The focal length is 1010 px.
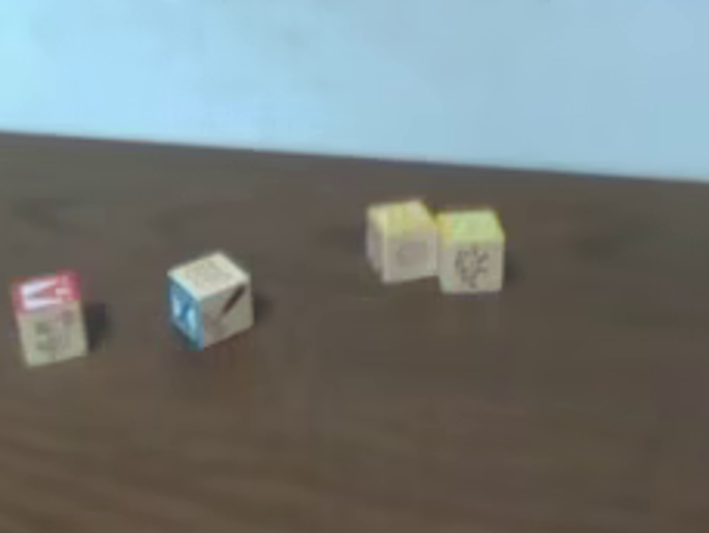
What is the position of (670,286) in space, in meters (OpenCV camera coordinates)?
(0.154, 0.008, 0.518)

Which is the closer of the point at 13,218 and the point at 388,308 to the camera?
the point at 388,308

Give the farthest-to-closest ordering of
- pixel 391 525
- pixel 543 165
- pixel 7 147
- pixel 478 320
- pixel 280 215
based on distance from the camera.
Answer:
pixel 7 147 > pixel 543 165 > pixel 280 215 > pixel 478 320 > pixel 391 525

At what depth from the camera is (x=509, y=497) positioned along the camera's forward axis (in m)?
0.40

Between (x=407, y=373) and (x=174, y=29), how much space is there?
0.29 metres

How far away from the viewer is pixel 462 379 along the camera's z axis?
45.7cm

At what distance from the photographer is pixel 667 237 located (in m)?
0.56

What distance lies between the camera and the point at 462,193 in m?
0.60

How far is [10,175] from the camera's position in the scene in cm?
63.4

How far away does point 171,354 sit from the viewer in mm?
473

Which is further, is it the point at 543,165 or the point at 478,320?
the point at 543,165

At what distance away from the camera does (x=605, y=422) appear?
43.4cm

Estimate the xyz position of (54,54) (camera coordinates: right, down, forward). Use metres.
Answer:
(-0.204, -0.144, 0.656)

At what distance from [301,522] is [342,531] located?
16 mm

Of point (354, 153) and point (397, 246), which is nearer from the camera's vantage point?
point (397, 246)

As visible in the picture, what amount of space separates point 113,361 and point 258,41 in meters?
0.24

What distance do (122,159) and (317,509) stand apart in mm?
337

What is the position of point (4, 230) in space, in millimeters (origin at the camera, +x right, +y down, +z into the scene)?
(-206, -20, 574)

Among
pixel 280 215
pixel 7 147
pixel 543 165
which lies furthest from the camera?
pixel 7 147

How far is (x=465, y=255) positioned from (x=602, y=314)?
2.72 inches

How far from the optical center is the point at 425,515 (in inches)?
15.39

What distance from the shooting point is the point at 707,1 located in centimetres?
55.3

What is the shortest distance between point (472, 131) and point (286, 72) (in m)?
0.12
